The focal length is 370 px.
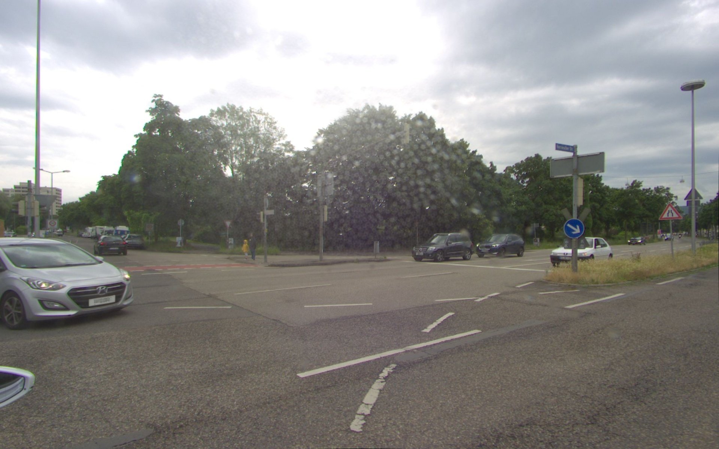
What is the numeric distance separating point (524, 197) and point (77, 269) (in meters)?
54.2

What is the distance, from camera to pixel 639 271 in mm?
12220

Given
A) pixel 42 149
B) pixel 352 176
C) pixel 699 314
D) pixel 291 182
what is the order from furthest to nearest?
pixel 291 182 → pixel 352 176 → pixel 42 149 → pixel 699 314

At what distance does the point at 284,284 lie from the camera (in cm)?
1126

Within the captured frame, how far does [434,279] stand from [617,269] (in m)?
6.05

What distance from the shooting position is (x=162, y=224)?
4701 centimetres

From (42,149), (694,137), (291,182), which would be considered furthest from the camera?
(291,182)

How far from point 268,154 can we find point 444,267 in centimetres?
2524

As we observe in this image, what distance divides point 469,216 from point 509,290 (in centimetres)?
2951

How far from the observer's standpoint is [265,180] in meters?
34.2

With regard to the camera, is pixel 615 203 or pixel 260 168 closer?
pixel 260 168

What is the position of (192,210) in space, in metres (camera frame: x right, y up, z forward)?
(-16.26, 1.91, 35.65)

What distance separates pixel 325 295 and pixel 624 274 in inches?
385

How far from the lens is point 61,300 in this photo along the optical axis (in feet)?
19.8

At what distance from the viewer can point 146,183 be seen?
37192 millimetres

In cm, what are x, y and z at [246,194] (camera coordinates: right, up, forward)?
(-1076, 333, 3484)

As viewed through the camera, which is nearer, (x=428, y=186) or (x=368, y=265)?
(x=368, y=265)

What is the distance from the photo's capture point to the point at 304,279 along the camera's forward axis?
12.7 meters

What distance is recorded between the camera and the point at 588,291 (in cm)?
969

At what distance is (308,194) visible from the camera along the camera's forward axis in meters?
36.8

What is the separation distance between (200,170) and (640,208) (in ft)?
246

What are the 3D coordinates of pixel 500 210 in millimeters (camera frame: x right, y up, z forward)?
(15611, 2232, 40857)

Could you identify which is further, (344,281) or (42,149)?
(42,149)
